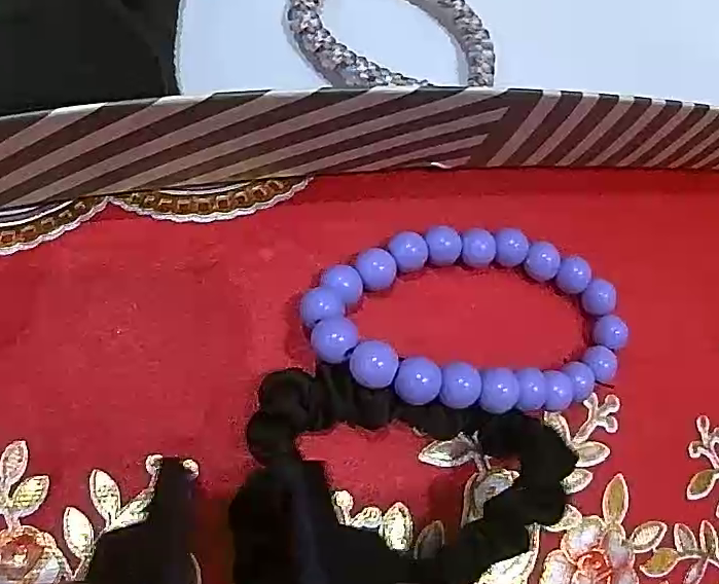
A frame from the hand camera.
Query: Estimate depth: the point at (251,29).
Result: Roughly 16.5 cm from the viewpoint.
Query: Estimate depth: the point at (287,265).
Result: Roughly 14.5 cm from the viewpoint.
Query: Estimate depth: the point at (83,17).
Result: Roughly 11.7 cm from the viewpoint.
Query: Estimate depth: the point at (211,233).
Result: Roughly 14.4 cm from the viewpoint.
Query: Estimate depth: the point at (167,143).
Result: Roughly 12.3 cm from the viewpoint.
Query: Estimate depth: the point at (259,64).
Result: Roughly 16.1 cm from the viewpoint.
